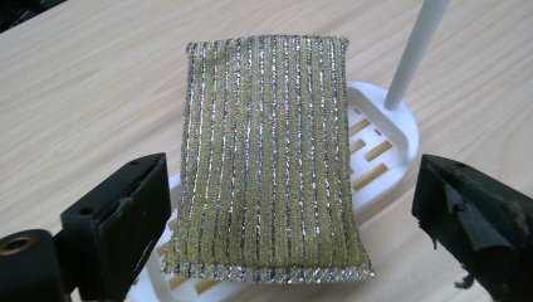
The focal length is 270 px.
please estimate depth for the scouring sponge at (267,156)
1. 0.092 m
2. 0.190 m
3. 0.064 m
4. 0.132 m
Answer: 4.
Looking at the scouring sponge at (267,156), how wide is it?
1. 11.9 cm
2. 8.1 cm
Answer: 2.
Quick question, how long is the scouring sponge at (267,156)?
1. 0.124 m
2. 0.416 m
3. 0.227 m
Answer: 1.
